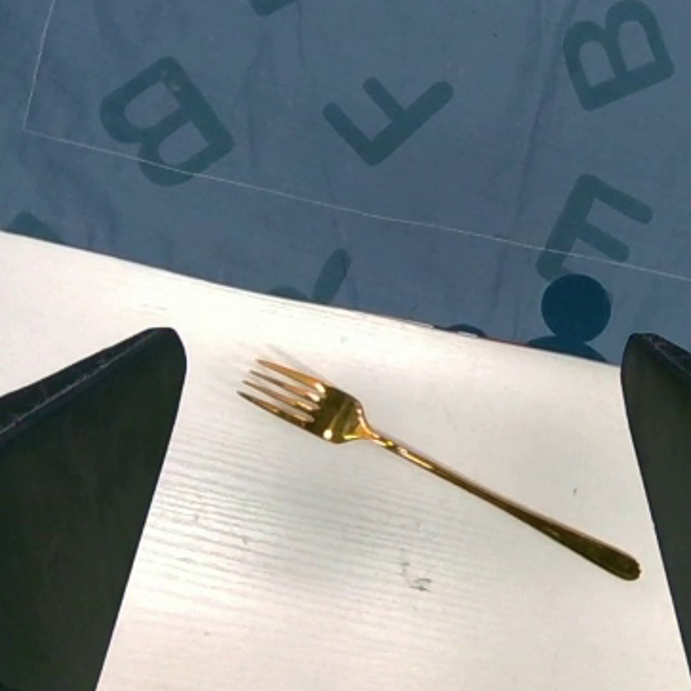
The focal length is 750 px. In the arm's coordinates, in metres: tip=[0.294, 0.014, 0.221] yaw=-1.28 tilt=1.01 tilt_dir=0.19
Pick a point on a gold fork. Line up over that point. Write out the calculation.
Gold fork: pixel (288, 393)
Going straight down, the gripper lands at: (353, 350)
Error right in the picture ≈ -0.030 m
Error up in the picture ≈ -0.020 m
Picture right, in the arm's axes = (cos(yaw), sin(yaw)) = (cos(-1.28), sin(-1.28)) = (0.287, -0.958)
Picture up, in the arm's axes = (-sin(yaw), cos(yaw)) = (0.958, 0.287)
Move = error right · picture right + error up · picture up = -0.030 · (0.287, -0.958) + (-0.020) · (0.958, 0.287) = (-0.028, 0.023) m
New position = tip + move = (0.294, 0.014) + (-0.028, 0.023) = (0.266, 0.037) m
Distance to move = √((-0.028)² + 0.023²) = 0.036 m
Lined up before moving (within 0.02 m)? 0.036 ≥ 0.02, so no
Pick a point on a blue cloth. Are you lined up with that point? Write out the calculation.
Blue cloth: pixel (545, 69)
Going straight down, the gripper lands at: (353, 350)
Error right in the picture ≈ 0.094 m
Error up in the picture ≈ 0.140 m
Picture right, in the arm's axes = (cos(yaw), sin(yaw)) = (cos(-1.28), sin(-1.28)) = (0.287, -0.958)
Picture up, in the arm's axes = (-sin(yaw), cos(yaw)) = (0.958, 0.287)
Move = error right · picture right + error up · picture up = 0.094 · (0.287, -0.958) + 0.140 · (0.958, 0.287) = (0.161, -0.050) m
New position = tip + move = (0.294, 0.014) + (0.161, -0.050) = (0.455, -0.036) m
Distance to move = √(0.161² + (-0.050)²) = 0.169 m
Lined up (within 0.02 m)? 0.169 ≥ 0.02, so no
